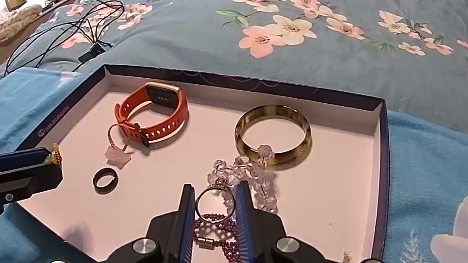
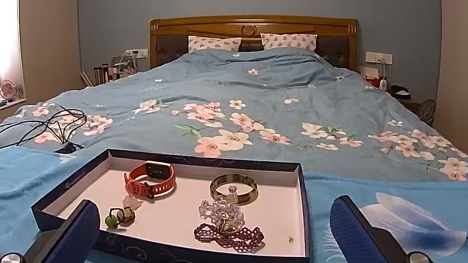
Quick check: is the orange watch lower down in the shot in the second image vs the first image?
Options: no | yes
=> yes
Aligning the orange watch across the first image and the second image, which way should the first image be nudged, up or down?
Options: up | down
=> down
